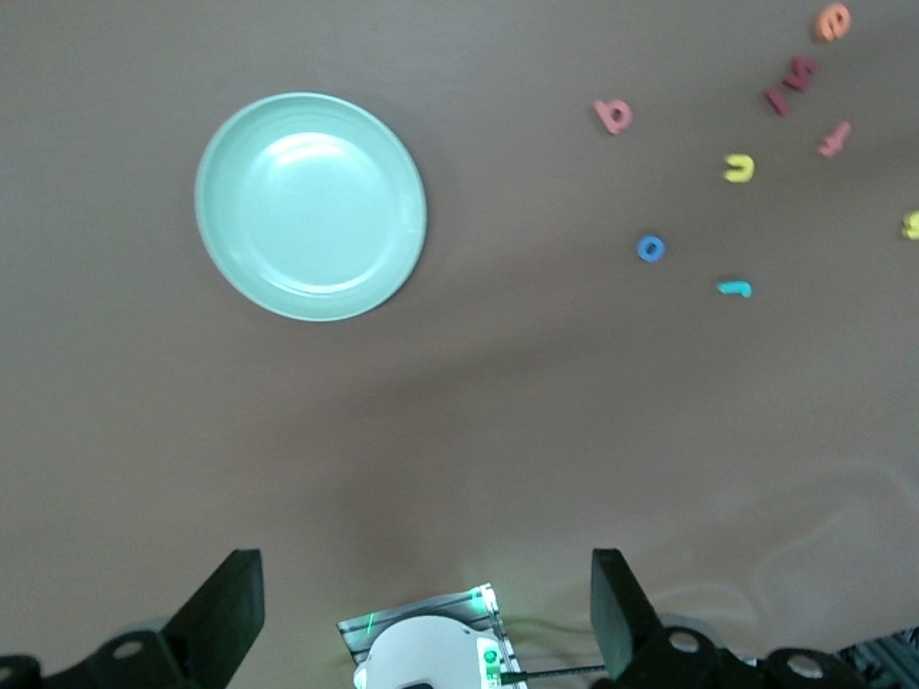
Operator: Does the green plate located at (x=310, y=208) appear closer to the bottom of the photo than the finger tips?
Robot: No.
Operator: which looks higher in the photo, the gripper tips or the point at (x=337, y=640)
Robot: The gripper tips are higher in the photo.
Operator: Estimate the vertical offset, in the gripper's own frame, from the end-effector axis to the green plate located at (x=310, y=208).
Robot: 0.161 m up.
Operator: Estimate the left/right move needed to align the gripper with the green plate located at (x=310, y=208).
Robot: Around 0.130 m to the left.
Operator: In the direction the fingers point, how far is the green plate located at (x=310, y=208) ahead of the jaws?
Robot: About 0.359 m.
